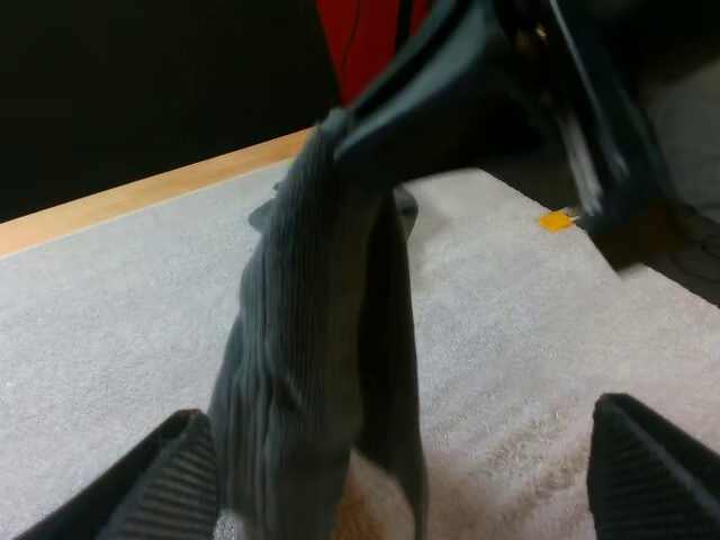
Can you measure the spot at (366, 55) to the spot at (14, 339)? I need it in m. Just the number.
0.923
What's the distance from my viewpoint to the spot at (663, 383)? I need it in m. Just the number.
0.600
What is the distance between the spot at (623, 335) and the spot at (622, 360), measured point to point? I need it in m. Just the number.
0.033
Need the closer of the spot at (366, 55) and the spot at (622, 360) to the camera.
spot at (622, 360)
Which one is more in the foreground, the spot at (143, 32) or the spot at (623, 335)?
spot at (623, 335)
